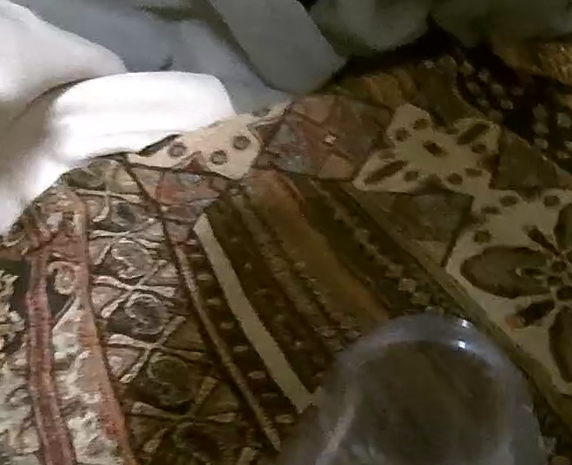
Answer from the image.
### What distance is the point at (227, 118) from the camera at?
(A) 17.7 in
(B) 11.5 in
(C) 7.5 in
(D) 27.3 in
(B)

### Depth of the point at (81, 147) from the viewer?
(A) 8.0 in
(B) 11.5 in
(B)

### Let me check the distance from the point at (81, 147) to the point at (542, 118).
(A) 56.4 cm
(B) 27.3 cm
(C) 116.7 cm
(B)

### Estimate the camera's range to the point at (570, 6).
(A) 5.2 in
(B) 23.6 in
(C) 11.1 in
(C)

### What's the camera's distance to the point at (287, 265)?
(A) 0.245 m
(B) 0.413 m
(A)

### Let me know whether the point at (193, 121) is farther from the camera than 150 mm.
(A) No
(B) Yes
(B)

